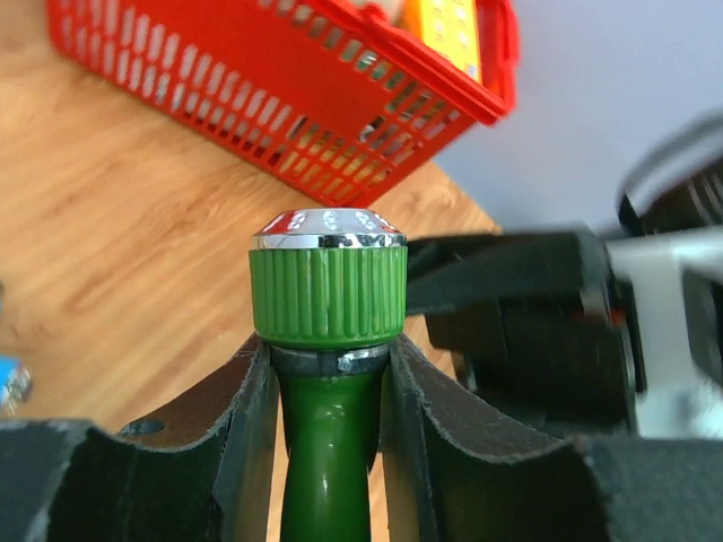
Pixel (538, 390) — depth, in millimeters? 210 mm
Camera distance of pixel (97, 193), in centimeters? 44.6 cm
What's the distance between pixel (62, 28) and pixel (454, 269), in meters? 0.489 m
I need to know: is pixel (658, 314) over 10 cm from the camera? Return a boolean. true
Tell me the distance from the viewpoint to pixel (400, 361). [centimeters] 11.1 cm
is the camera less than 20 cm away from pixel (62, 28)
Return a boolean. false
